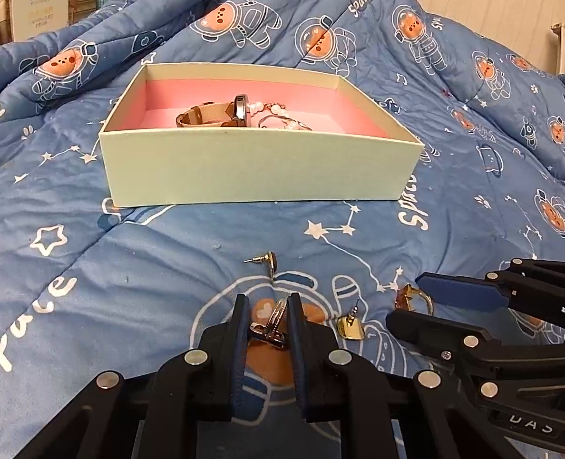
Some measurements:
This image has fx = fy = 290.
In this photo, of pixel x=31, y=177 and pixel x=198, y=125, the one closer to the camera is pixel x=31, y=177.
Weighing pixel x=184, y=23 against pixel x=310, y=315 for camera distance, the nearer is pixel x=310, y=315.
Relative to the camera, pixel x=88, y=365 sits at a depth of 83 mm.
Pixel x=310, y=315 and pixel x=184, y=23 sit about 401 mm from each other.
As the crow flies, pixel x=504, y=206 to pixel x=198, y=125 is 322 mm.
